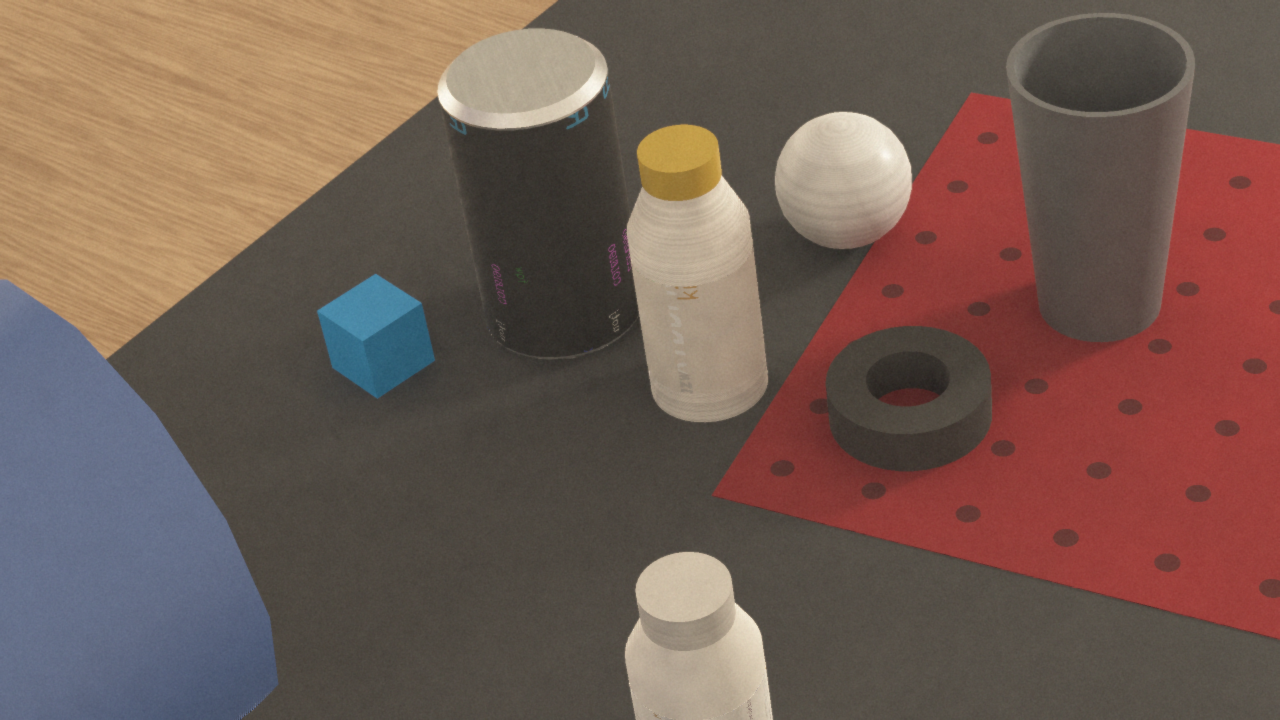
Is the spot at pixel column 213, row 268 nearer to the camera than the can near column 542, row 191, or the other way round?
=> The can near column 542, row 191
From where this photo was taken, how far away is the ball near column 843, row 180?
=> About 97.0 centimeters
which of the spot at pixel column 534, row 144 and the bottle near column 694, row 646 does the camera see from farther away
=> The spot at pixel column 534, row 144
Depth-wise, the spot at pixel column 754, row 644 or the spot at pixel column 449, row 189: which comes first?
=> The spot at pixel column 754, row 644
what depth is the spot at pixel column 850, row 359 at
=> About 92.5 centimeters
